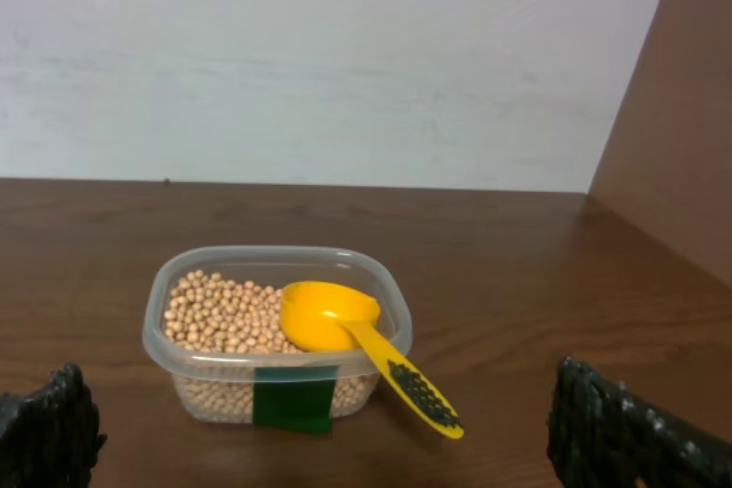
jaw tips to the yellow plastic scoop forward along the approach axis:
17.4 cm
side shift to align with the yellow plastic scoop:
0.8 cm right
